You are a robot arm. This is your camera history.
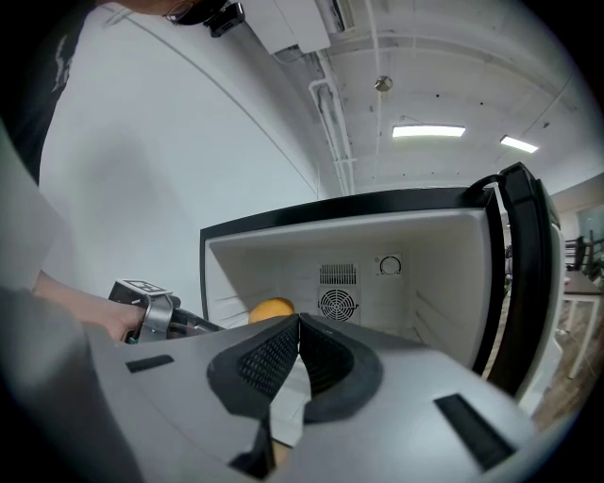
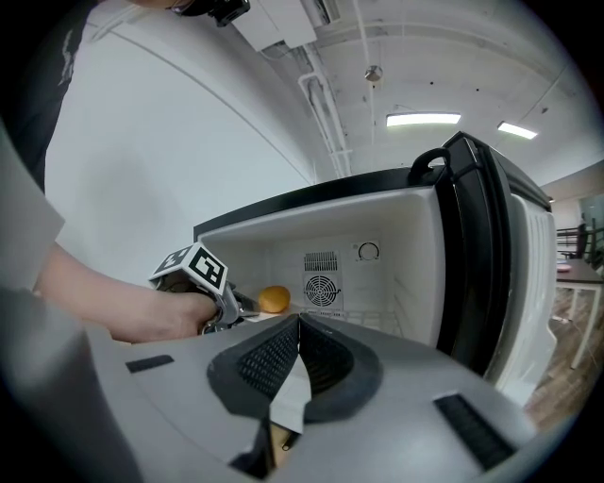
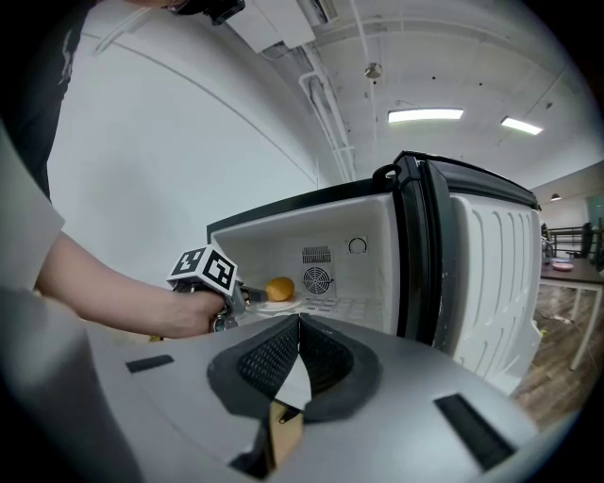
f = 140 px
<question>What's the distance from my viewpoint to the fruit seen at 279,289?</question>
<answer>33.7 cm</answer>
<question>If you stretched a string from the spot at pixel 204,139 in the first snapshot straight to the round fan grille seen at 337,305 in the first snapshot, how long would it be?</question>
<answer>78.3 cm</answer>
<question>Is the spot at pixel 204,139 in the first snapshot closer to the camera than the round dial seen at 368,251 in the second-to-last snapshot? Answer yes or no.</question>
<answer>no</answer>
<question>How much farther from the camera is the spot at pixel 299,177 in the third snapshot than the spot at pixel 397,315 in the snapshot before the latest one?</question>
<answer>132.6 cm</answer>
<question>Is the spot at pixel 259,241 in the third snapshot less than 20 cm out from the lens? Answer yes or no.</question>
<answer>no</answer>
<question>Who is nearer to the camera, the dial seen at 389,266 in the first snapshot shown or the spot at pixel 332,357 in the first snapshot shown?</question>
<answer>the spot at pixel 332,357 in the first snapshot shown</answer>
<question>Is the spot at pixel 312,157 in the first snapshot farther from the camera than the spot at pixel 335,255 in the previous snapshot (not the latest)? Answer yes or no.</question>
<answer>yes</answer>
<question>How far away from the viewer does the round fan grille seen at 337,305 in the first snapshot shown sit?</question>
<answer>30.3 cm</answer>
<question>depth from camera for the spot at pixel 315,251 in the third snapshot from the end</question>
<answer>34.4 cm</answer>
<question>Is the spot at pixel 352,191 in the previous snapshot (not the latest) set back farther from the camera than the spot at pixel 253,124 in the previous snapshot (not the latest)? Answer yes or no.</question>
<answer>no</answer>
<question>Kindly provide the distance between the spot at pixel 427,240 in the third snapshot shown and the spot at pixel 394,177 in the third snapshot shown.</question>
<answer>8.1 cm</answer>
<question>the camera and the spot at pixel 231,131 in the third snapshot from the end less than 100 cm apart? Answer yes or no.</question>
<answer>yes</answer>
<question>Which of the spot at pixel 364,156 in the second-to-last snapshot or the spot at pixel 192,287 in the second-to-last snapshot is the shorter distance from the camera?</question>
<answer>the spot at pixel 192,287 in the second-to-last snapshot</answer>
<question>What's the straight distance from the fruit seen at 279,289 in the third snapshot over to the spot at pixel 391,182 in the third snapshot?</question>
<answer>31.1 cm</answer>
